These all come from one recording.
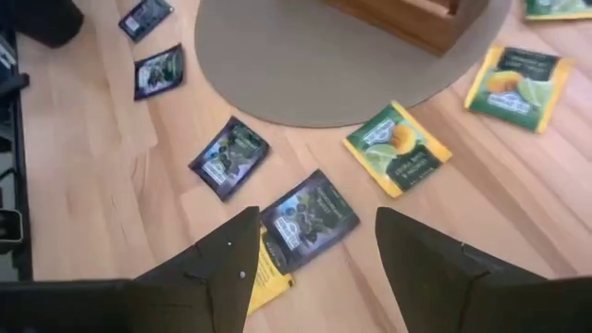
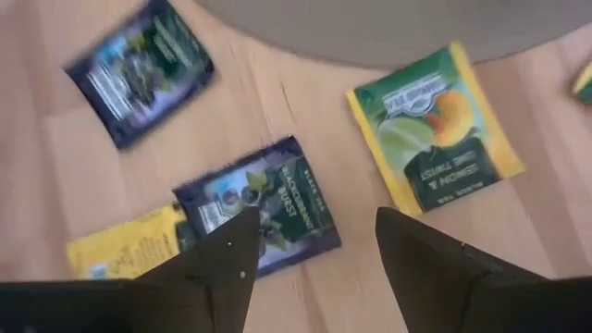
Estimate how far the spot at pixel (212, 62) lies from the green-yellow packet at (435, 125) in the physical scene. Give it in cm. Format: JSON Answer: {"estimate_cm": 12.9}
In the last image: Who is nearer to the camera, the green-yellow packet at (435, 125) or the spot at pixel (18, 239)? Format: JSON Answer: {"estimate": "green-yellow packet at (435, 125)"}
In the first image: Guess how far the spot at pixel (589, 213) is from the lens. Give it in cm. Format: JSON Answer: {"estimate_cm": 22.6}
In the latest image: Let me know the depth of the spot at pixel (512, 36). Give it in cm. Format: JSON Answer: {"estimate_cm": 15.9}
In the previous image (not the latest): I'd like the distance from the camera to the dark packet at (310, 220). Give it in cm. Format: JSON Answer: {"estimate_cm": 27.6}
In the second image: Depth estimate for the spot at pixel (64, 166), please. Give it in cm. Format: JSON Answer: {"estimate_cm": 18.2}
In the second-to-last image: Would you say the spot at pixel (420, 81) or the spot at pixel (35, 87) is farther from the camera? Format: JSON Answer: {"estimate": "spot at pixel (35, 87)"}
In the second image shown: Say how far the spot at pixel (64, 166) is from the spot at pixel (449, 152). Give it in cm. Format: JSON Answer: {"estimate_cm": 22.3}
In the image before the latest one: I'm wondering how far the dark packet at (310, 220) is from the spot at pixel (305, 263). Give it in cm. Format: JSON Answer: {"estimate_cm": 3.8}
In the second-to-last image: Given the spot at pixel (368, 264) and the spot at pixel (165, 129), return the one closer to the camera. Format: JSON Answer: {"estimate": "spot at pixel (368, 264)"}
